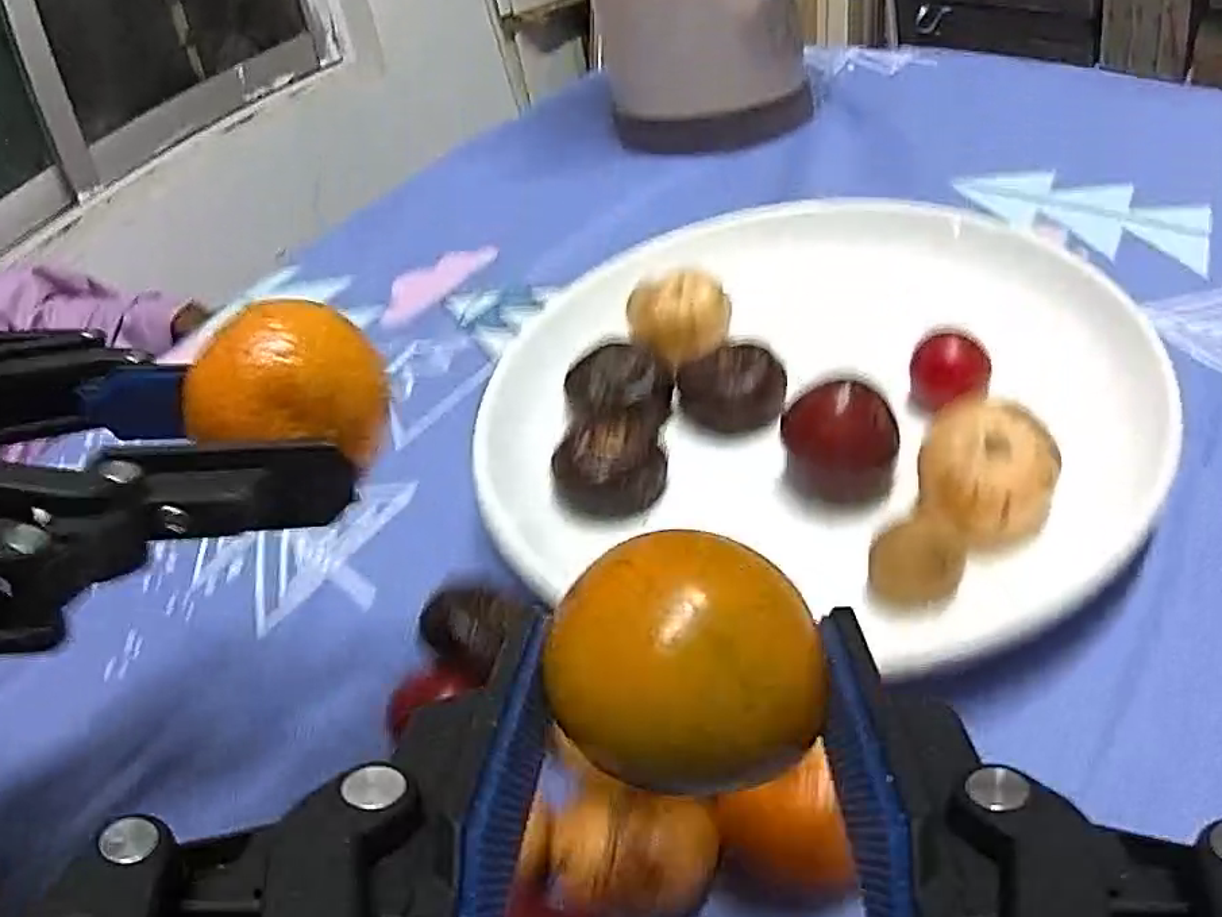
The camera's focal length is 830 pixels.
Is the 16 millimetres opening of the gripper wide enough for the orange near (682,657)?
Nope.
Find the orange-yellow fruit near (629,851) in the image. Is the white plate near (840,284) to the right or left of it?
Right.
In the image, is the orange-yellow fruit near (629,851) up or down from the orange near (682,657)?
Down.
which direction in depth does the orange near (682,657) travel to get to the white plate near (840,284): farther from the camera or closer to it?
Farther.
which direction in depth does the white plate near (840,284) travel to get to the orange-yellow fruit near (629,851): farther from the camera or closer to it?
Closer.
